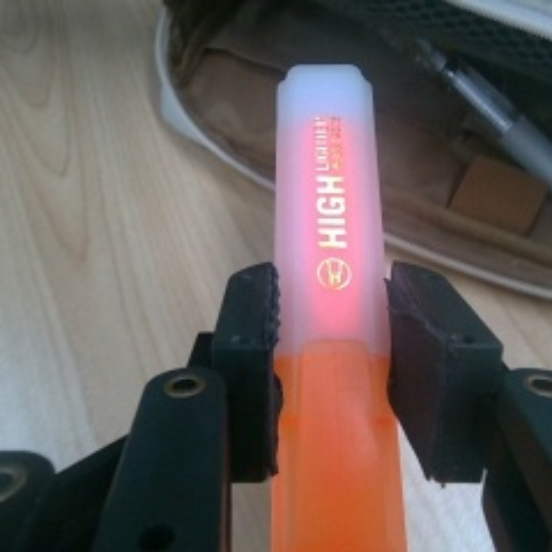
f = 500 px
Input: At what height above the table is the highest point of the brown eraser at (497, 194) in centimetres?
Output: 1.7
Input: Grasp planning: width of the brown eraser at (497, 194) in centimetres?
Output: 2.5
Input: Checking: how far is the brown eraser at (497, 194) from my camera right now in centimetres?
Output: 16.4
